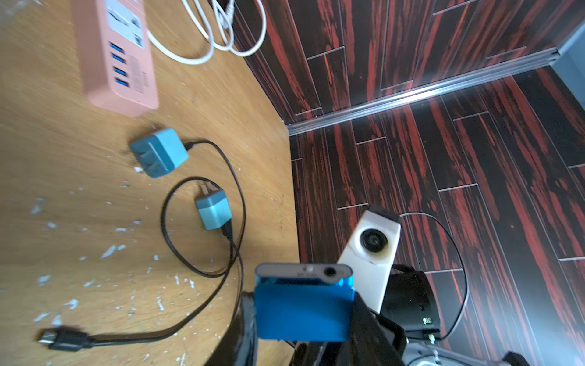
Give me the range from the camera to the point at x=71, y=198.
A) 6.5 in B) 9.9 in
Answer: A)
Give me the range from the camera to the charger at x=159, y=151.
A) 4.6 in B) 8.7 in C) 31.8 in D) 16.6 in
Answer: B)
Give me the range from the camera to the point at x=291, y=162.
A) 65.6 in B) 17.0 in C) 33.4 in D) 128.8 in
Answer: C)
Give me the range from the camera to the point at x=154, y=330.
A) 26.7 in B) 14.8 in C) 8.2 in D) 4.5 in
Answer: C)
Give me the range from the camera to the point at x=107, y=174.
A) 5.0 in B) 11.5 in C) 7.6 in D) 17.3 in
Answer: C)
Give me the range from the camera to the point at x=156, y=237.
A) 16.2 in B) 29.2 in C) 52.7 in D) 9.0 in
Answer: D)
